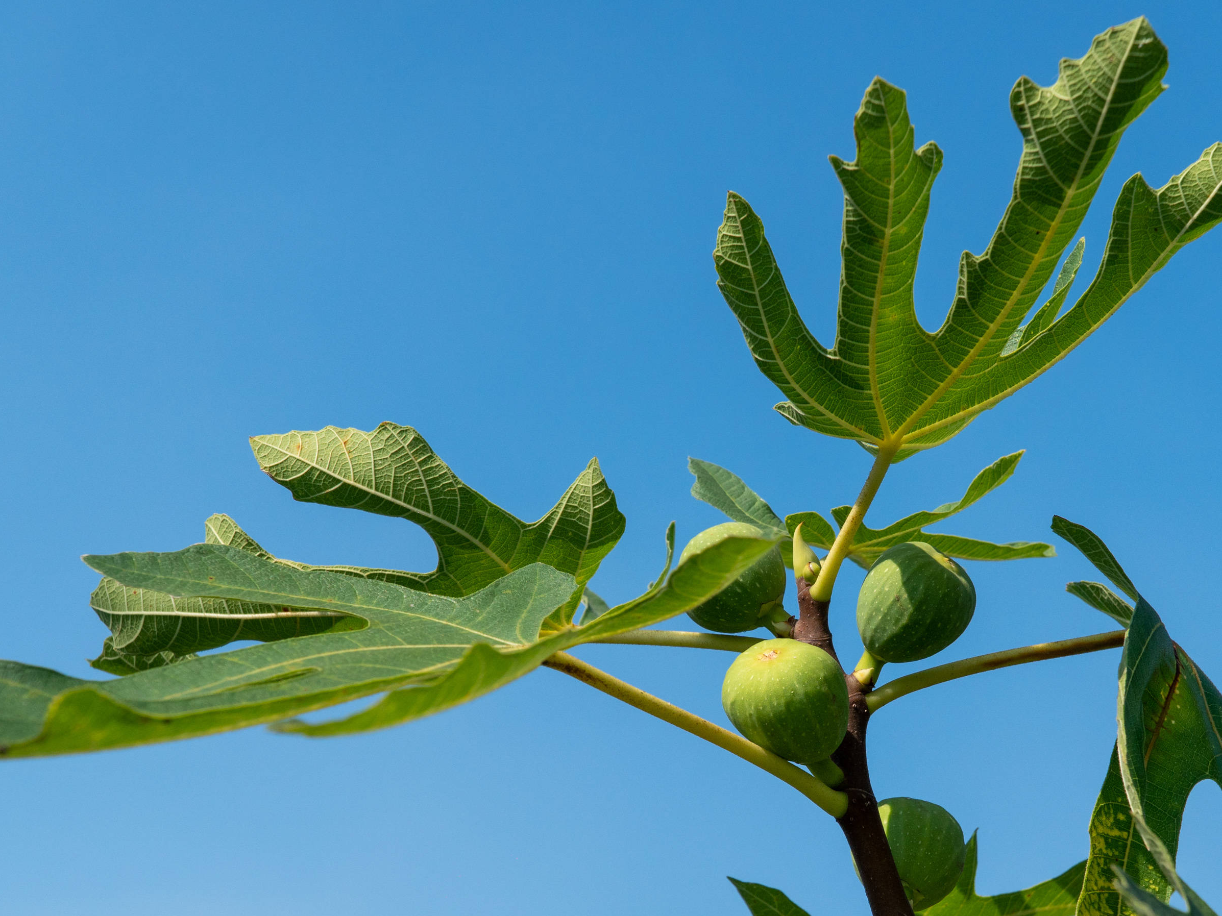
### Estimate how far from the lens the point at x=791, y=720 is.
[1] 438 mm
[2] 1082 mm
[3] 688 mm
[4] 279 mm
1

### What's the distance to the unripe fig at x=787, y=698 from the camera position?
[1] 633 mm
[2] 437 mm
2

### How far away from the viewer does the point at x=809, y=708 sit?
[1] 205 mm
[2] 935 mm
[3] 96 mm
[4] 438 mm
4

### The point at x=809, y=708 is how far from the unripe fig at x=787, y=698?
7 mm

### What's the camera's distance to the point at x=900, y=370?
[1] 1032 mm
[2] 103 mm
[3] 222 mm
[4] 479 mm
4

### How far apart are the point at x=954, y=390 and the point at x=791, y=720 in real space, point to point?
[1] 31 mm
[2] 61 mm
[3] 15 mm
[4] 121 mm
4

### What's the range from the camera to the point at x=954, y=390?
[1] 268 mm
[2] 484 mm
2

